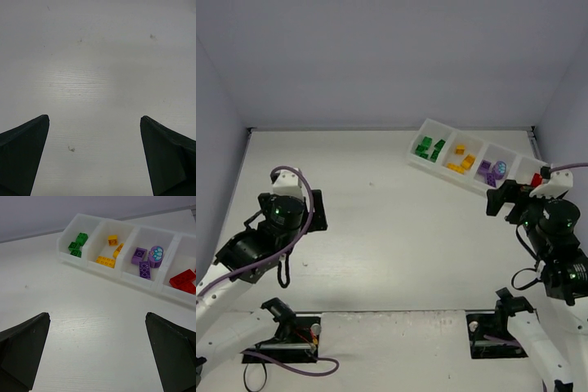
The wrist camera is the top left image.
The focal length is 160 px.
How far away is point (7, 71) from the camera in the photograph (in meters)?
0.396

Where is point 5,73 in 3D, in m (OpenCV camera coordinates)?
(-0.229, -0.061, 0.394)

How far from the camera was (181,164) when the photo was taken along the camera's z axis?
7.3 cm

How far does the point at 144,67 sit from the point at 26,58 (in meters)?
0.302

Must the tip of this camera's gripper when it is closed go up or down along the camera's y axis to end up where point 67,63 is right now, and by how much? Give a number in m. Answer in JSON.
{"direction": "up", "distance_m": 0.107}

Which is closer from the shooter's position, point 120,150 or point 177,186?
point 177,186

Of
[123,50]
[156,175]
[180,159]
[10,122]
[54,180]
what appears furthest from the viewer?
[123,50]

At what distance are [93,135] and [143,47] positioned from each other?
262 mm

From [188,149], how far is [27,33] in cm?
45.8

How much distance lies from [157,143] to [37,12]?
0.468m

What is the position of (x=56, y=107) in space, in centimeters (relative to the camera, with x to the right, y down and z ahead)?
(-9.9, 2.2, 38.1)

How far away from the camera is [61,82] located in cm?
39.4

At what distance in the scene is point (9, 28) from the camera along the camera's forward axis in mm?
420

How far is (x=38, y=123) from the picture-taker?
0.406 ft

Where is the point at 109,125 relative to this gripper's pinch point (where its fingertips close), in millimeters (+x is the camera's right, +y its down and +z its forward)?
(32, 45, 227)

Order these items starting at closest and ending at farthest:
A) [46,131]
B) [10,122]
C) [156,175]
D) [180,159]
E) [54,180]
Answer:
[180,159] → [156,175] → [46,131] → [54,180] → [10,122]

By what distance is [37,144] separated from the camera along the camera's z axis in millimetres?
122

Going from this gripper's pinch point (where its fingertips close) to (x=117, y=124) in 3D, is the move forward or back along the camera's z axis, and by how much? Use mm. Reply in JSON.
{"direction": "forward", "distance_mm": 228}

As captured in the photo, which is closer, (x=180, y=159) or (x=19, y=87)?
(x=180, y=159)

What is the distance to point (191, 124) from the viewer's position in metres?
0.383

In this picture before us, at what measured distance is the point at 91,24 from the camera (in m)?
0.431

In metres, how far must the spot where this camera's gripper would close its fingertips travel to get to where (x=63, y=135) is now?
0.241

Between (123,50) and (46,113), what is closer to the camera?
(46,113)

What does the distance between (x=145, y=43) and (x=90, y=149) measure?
0.307 metres

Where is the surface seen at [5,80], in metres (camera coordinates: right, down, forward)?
(-0.228, -0.041, 0.390)

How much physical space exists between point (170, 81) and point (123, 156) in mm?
219

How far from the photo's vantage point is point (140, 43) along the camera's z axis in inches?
16.74
